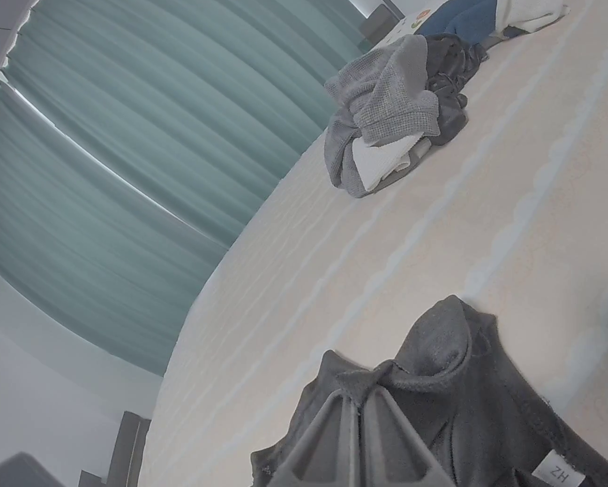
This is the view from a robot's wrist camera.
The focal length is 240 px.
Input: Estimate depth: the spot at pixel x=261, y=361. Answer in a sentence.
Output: The spot at pixel x=261, y=361 is at a depth of 0.297 m.
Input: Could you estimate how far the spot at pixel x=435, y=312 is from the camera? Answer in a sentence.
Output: From where the picture was taken, the spot at pixel x=435, y=312 is about 0.120 m away.
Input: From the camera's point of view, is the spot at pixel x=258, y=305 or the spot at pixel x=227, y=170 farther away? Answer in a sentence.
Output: Depth comparison of the spot at pixel x=227, y=170 and the spot at pixel x=258, y=305: the farther is the spot at pixel x=227, y=170.
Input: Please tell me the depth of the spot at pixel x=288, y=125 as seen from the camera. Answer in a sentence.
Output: Seen from the camera, the spot at pixel x=288, y=125 lies at a depth of 1.421 m.
